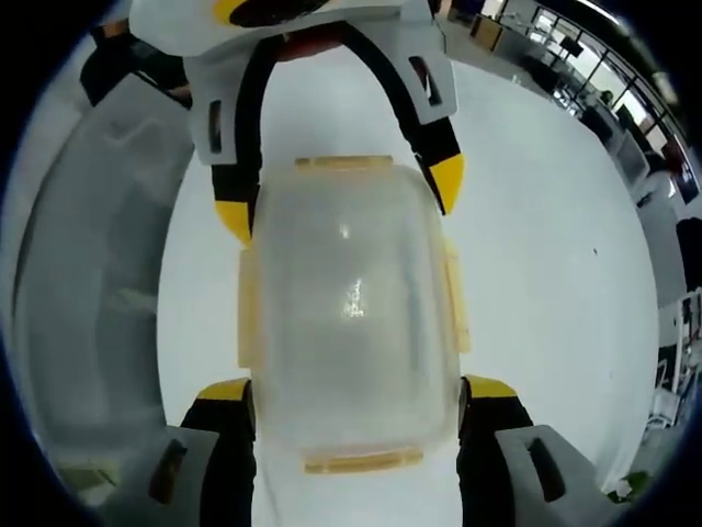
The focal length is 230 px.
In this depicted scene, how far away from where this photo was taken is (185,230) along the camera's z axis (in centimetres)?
19.2

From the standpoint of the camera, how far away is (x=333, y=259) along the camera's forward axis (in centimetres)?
14.2

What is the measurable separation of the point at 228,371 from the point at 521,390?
0.271m

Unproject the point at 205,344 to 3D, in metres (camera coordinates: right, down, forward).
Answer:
(-0.127, 0.064, 0.163)

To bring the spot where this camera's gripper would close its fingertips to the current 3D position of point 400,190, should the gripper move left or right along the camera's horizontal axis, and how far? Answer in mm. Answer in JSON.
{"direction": "right", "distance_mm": 22}

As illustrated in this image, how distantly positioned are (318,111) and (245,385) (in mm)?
298

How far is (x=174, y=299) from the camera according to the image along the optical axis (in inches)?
6.76

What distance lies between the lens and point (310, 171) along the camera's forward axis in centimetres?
15.3

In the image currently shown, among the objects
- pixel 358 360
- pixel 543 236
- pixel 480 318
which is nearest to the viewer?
pixel 358 360

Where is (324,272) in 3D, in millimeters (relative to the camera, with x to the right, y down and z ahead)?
(-18, 2, 139)

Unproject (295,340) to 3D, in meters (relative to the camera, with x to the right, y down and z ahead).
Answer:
(-0.033, 0.041, 0.127)

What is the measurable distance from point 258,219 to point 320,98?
0.231 meters

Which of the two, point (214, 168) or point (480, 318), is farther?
point (480, 318)

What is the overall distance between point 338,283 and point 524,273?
0.197 metres

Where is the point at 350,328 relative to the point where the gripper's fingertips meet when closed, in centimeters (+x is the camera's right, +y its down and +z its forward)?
(-1.3, -2.1, 0.4)

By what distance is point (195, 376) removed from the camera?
6.07 inches

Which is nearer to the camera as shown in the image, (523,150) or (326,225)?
(326,225)

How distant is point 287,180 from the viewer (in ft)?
0.496

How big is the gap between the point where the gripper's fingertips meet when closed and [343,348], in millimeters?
19

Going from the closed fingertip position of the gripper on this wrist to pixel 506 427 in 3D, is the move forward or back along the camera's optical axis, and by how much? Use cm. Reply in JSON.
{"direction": "back", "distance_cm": 7.4}

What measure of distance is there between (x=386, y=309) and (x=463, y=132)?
0.269 metres

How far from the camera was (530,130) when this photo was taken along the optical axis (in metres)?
0.281

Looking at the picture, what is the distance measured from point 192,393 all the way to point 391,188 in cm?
24.0

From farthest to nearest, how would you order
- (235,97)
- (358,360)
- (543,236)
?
(543,236) → (358,360) → (235,97)

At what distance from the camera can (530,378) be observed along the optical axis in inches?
6.49

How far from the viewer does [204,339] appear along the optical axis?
0.164 m

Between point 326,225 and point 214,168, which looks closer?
point 214,168
